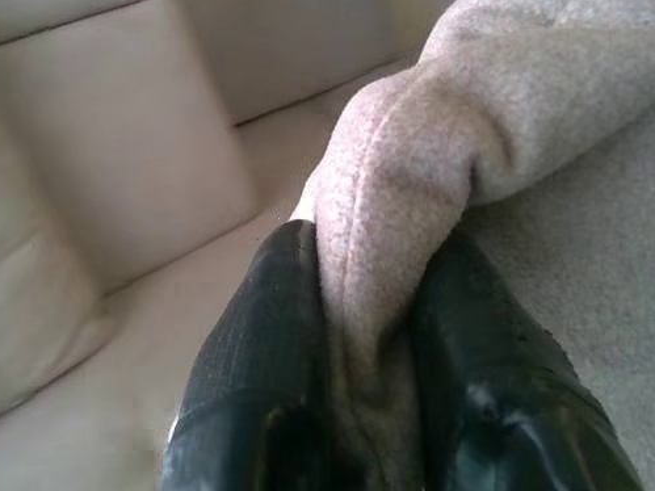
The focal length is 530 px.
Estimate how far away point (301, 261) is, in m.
0.07
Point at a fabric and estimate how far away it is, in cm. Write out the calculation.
Pixel: (106, 95)
Endpoints: (70, 25), (183, 252)
Apparent size = √((183 − 70)² + (252 − 25)²) = 254 px
Real size ≈ 40.4 cm
Distance = focal length × real size / apparent size = 530 × 40.4 / 254 = 84.3 cm
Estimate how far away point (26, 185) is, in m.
0.76
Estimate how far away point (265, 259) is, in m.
0.07
